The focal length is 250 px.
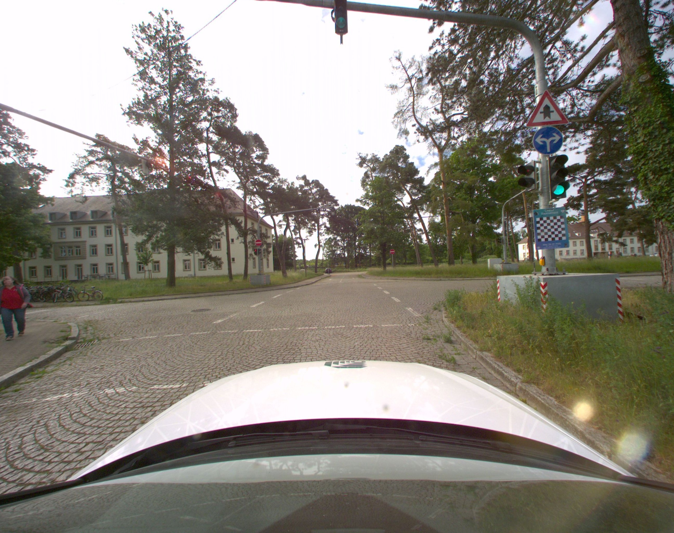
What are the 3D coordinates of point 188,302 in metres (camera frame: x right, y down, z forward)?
(-8.04, 1.96, 13.26)

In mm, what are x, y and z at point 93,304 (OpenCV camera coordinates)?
(-14989, 2376, 15221)

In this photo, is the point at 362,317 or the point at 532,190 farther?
the point at 362,317

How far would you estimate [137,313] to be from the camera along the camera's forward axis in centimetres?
1082

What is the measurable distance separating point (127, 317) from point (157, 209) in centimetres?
1134

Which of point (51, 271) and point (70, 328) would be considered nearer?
point (70, 328)

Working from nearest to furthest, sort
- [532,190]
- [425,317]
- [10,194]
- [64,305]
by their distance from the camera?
[532,190], [425,317], [64,305], [10,194]

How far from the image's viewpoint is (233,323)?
24.7 feet

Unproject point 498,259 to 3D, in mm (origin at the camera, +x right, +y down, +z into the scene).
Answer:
(15326, -551, 24625)

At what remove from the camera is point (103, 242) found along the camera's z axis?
47151 mm

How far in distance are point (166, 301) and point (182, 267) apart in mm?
37023

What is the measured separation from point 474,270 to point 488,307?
2030 cm

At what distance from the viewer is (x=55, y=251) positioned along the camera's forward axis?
47.3m

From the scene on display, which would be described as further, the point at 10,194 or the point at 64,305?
the point at 10,194

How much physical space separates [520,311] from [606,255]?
27556 mm

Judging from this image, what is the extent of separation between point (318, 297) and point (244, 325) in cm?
549

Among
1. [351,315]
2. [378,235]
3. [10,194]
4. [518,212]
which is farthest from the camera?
[518,212]

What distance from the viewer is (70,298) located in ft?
55.4

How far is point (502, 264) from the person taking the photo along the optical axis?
22.0m

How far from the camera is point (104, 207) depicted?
2027 inches

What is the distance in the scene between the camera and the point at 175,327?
24.7 ft

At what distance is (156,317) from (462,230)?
82.6ft

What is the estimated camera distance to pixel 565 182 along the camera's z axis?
4.96 meters
